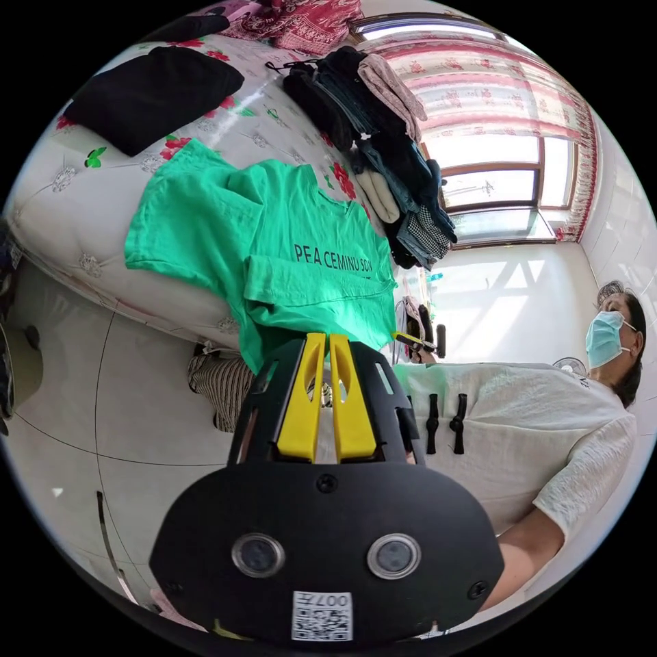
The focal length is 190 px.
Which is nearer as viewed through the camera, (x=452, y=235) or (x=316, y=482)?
(x=316, y=482)

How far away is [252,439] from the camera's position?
61 millimetres

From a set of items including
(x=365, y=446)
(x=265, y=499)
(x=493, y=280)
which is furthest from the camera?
(x=493, y=280)

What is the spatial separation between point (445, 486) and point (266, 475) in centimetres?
5.5

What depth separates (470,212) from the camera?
1855 mm

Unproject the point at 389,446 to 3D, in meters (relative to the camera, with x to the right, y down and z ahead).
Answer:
(0.021, 0.040, 0.061)

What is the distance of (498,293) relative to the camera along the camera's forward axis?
5.944 feet

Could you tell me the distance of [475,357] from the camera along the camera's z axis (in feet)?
6.122

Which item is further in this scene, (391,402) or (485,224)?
(485,224)

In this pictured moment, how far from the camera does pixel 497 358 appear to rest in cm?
169.8

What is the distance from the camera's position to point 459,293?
213.6cm

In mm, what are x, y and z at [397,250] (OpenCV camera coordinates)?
(359, -448, 931)

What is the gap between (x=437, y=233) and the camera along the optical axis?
79.0 cm

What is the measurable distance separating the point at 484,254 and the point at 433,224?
201.9 centimetres

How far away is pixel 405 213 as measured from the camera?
77.5 cm

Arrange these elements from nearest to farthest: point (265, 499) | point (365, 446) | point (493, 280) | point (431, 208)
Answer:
point (265, 499) < point (365, 446) < point (431, 208) < point (493, 280)

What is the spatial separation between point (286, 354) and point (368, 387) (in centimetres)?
4.5

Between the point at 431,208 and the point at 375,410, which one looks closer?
the point at 375,410

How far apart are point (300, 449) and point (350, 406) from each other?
0.027m

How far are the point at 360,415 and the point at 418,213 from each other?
3.213ft

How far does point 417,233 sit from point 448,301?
1802mm

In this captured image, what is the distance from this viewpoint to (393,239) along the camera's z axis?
2.907 feet

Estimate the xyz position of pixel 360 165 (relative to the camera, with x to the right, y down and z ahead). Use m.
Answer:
(0.126, -0.709, 0.621)
